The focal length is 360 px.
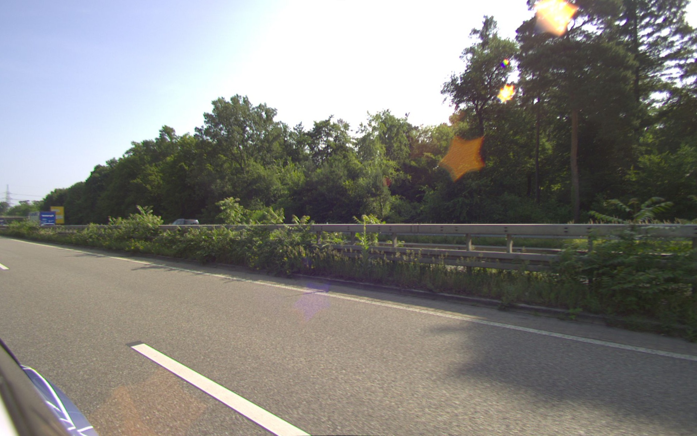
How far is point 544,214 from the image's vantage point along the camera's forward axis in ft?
95.2

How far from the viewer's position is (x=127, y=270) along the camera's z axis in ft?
38.8

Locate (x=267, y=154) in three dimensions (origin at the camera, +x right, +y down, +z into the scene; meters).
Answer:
(-14.46, -11.41, 68.93)

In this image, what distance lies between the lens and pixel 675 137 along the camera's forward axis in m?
34.4

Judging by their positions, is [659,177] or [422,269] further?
[659,177]

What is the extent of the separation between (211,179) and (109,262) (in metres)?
48.7

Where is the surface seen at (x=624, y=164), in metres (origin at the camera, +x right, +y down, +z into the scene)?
(26.04, -4.66, 33.47)

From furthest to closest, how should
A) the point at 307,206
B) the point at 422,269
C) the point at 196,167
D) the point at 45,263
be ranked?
the point at 196,167, the point at 307,206, the point at 45,263, the point at 422,269

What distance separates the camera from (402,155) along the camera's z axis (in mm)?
62740

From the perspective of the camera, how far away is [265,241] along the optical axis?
1120cm

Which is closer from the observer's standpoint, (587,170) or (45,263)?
(45,263)

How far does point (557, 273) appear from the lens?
19.6 ft

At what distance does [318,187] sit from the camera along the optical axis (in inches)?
1682

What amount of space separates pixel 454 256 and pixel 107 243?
2015 cm

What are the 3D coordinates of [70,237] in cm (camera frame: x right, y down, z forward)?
(-2076, 151, 2757)

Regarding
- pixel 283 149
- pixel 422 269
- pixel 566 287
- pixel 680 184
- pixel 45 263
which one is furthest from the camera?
pixel 283 149

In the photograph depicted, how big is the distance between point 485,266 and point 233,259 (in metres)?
7.95

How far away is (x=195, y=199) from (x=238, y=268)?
5402cm

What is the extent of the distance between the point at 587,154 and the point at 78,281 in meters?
41.2

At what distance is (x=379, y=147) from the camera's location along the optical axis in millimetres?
52565

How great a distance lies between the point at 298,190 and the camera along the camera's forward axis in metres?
45.1

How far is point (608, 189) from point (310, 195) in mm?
31838

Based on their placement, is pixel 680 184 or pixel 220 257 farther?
pixel 680 184
